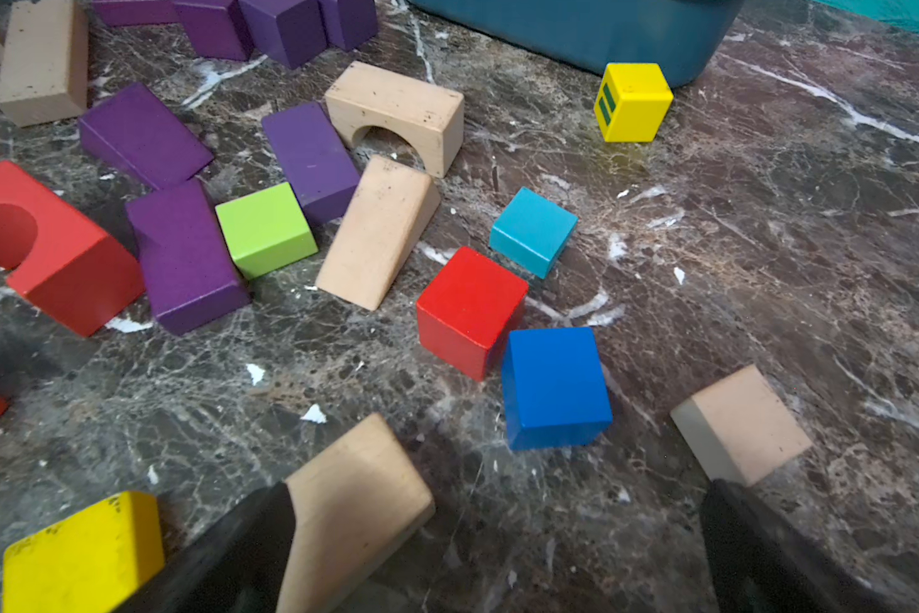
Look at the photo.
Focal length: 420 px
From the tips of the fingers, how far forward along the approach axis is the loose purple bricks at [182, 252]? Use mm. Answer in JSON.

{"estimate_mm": 86}

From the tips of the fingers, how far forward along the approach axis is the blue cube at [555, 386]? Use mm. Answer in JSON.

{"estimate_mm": 41}

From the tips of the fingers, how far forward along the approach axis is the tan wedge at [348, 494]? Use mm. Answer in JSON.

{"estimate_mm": 14}

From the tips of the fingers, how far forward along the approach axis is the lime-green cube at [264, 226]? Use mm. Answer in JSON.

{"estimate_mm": 99}

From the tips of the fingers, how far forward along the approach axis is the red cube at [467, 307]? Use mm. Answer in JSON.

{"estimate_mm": 61}

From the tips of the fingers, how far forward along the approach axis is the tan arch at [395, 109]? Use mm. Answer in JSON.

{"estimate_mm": 144}

